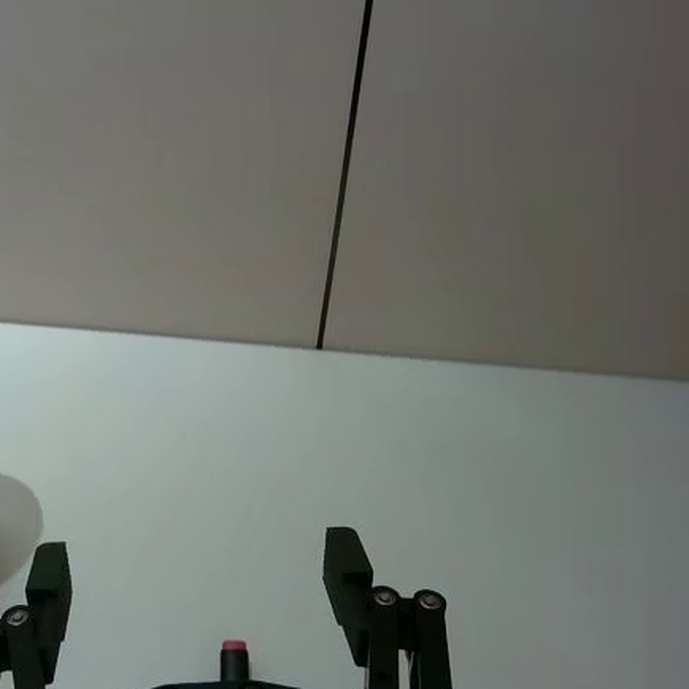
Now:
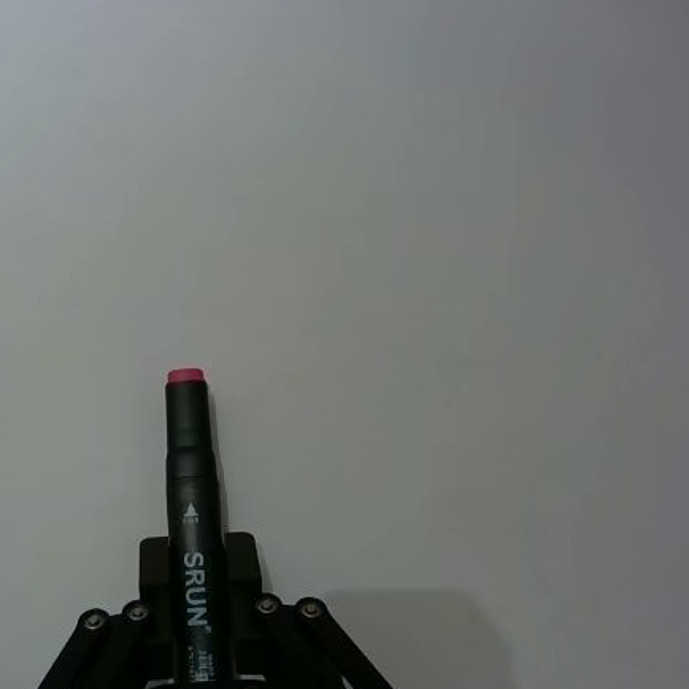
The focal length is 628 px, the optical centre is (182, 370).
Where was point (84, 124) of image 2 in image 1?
[150, 459]
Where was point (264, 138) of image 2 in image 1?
[270, 487]
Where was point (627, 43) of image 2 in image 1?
[511, 453]
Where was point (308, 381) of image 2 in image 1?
[288, 671]
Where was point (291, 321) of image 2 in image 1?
[279, 624]
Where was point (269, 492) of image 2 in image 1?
out of view
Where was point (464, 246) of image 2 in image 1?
[399, 584]
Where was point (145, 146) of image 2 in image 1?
[189, 482]
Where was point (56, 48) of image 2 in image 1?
[135, 400]
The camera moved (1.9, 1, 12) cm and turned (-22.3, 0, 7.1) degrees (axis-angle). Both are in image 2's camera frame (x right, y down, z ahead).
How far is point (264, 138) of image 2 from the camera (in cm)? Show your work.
Same point in image 1: (270, 487)
Lens distortion: small
Without the rotation = (270, 487) rotated by (22.3, 0, -7.1) degrees = (269, 228)
Disparity in y = 228 - 138 = 90 px
Pixels from centre = 228 - 370 = -142 px
Depth = (focal length × move down - pixels from centre × move ahead) / disparity = (628 × 1 - (-142) × 12) / 90 = (628 - (-1704)) / 90 = 2332 / 90 = 25.9 cm
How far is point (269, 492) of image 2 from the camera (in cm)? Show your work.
Same point in image 1: out of view, so can't triangulate
Estimated depth ≈ 18.6 cm
